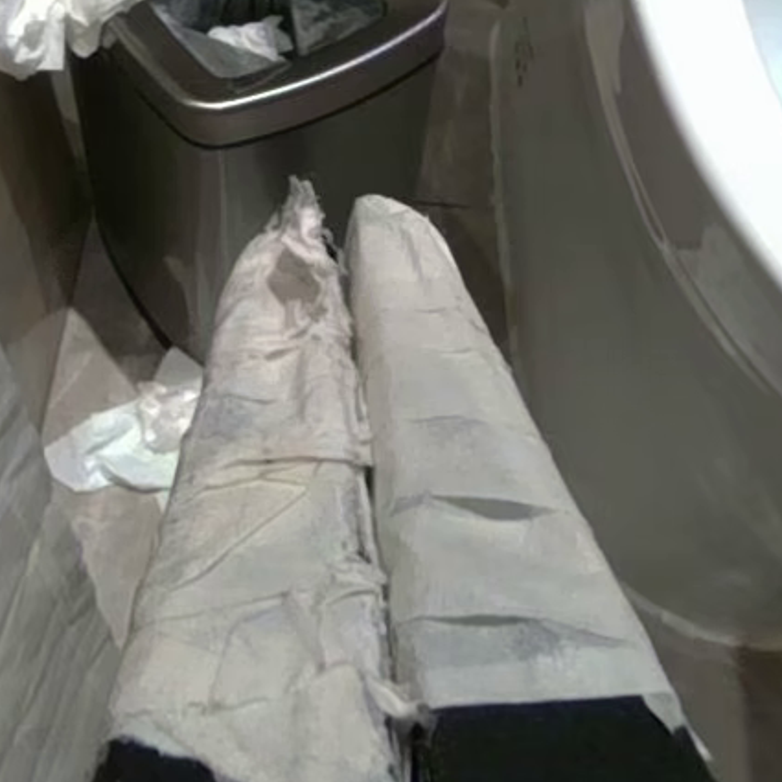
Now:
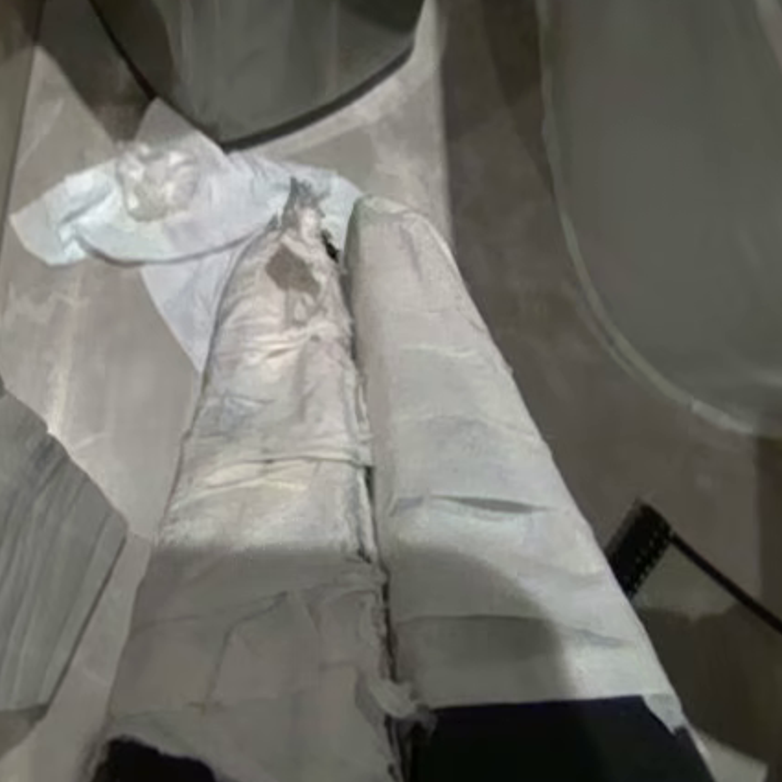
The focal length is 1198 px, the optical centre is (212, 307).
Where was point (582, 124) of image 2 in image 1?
[542, 365]
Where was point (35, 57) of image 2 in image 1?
[69, 317]
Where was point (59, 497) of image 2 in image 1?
[87, 639]
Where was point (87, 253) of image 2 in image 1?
[109, 480]
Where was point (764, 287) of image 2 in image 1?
[704, 487]
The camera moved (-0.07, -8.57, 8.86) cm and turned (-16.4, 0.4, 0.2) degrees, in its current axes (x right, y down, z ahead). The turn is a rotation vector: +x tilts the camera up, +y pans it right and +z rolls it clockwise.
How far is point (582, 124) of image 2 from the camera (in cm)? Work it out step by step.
Same point in image 1: (542, 365)
Lens distortion: small
Corrected for the turn = (542, 365) rotated by (16.4, -0.4, -0.2) degrees = (542, 16)
Disparity in y = 16 − 124 = -108 px
Pixels from centre = 16 − 307 = -291 px
Depth = (focal length × move down − pixels from centre × move ahead) / disparity = (1198 × (-8.57) − (-291) × 8.86) / (-108) = (-10266.86 − (-2578.26)) / (-108) = -7688.6 / (-108) = 71.2 cm
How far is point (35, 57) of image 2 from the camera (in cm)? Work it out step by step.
Same point in image 1: (69, 317)
Lens distortion: small
Corrected for the turn = (69, 317) rotated by (16.4, -0.4, -0.2) degrees = (54, -34)
Disparity in y = -34 − 57 = -91 px
Pixels from centre = -34 − 307 = -341 px
Depth = (focal length × move down − pixels from centre × move ahead) / disparity = (1198 × (-8.57) − (-341) × 8.86) / (-91) = (-10266.86 − (-3021.26)) / (-91) = -7245.6 / (-91) = 79.6 cm
